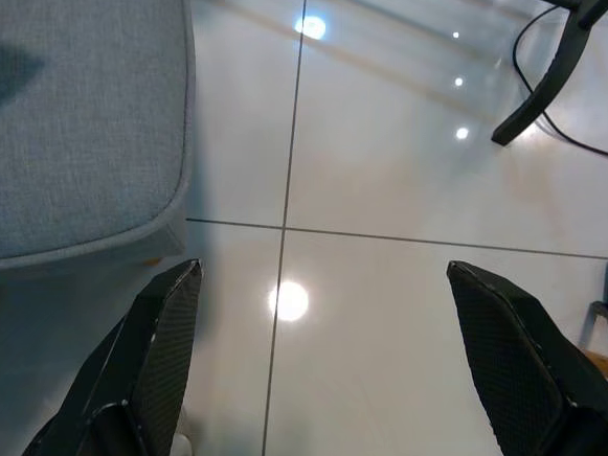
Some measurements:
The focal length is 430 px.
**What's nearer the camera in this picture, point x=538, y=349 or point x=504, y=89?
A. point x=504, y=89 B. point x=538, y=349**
B.

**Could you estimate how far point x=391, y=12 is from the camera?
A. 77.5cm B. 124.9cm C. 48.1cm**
A.

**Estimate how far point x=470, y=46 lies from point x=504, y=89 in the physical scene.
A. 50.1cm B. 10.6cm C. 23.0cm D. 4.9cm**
B.

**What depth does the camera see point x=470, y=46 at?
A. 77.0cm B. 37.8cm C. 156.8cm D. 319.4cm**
A.

